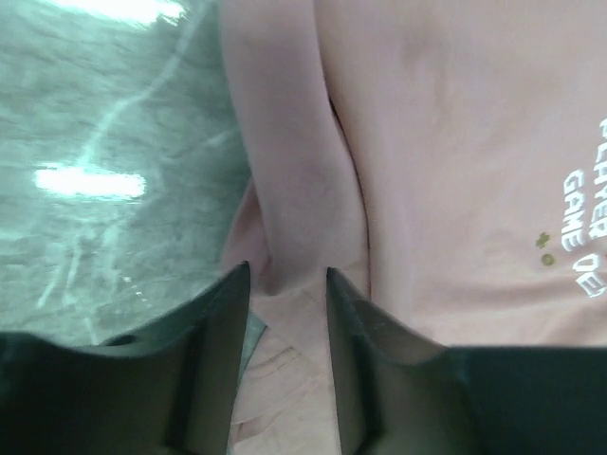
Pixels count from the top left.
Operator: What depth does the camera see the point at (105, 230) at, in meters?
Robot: 0.16
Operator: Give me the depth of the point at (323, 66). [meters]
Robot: 0.13
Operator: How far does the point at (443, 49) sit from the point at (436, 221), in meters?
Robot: 0.08
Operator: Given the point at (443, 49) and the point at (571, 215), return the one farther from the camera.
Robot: point at (571, 215)
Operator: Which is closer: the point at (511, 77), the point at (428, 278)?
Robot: point at (511, 77)
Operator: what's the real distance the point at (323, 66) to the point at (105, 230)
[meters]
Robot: 0.11
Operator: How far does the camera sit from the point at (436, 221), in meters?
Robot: 0.20
